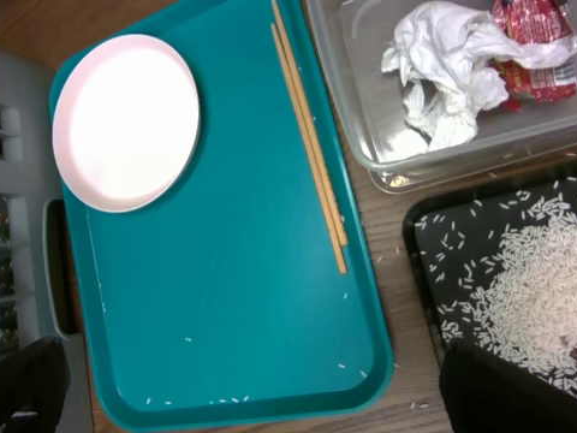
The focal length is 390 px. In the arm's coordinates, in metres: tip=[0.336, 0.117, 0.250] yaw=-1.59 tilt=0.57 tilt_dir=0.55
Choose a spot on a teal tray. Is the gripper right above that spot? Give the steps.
Teal tray: pixel (209, 271)
Spot straight below the gripper: (350, 268)
Gap right in the picture ≈ -0.135 m
Gap up in the picture ≈ -0.008 m
Picture right, in the arm's axes = (cos(yaw), sin(yaw)) = (cos(-1.59), sin(-1.59)) = (-0.019, -1.000)
Picture up, in the arm's axes = (-sin(yaw), cos(yaw)) = (1.000, -0.019)
Move = gap right × picture right + gap up × picture up = -0.135 × (-0.019, -1.000) + (-0.008) × (1.000, -0.019) = (-0.005, 0.135) m
Target = tip + move = (0.336, 0.117) + (-0.005, 0.135) = (0.331, 0.252) m
Distance to move = √((-0.005)² + 0.135²) = 0.135 m
Lined up (within 0.02 m)? 0.135 ≥ 0.02, so no
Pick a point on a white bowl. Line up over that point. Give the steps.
White bowl: pixel (126, 119)
Spot straight below the gripper: (350, 268)
Gap right in the picture ≈ -0.236 m
Gap up in the picture ≈ 0.151 m
Picture right, in the arm's axes = (cos(yaw), sin(yaw)) = (cos(-1.59), sin(-1.59)) = (-0.019, -1.000)
Picture up, in the arm's axes = (-sin(yaw), cos(yaw)) = (1.000, -0.019)
Move = gap right × picture right + gap up × picture up = -0.236 × (-0.019, -1.000) + 0.151 × (1.000, -0.019) = (0.155, 0.233) m
Target = tip + move = (0.336, 0.117) + (0.155, 0.233) = (0.491, 0.350) m
Distance to move = √(0.155² + 0.233²) = 0.280 m
Lined up to begin with (within 0.02 m)? 0.280 ≥ 0.02, so no
